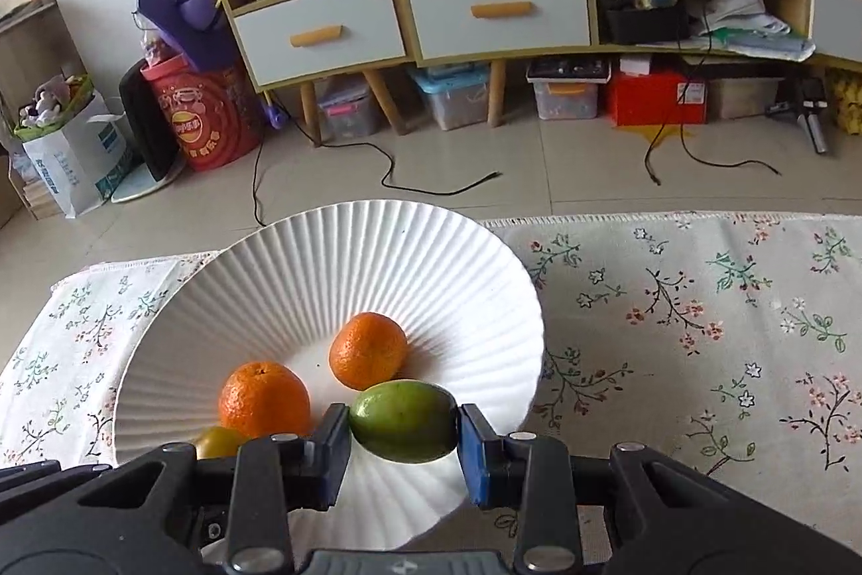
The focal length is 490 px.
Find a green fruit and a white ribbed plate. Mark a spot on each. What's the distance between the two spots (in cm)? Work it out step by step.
Green fruit: pixel (404, 420), depth ≈ 13.0 cm
White ribbed plate: pixel (279, 294), depth ≈ 27.4 cm
Gap in the image plane ≈ 7.9 cm
Depth gap = 27.4 − 13.0 = 14.4 cm
Total distance = √(gap in the image plane² + depth gap²) = √(7.9² + 14.4²) = 16.4 cm
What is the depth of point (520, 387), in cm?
17.6
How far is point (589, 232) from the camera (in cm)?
28.0
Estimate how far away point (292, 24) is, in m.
0.921
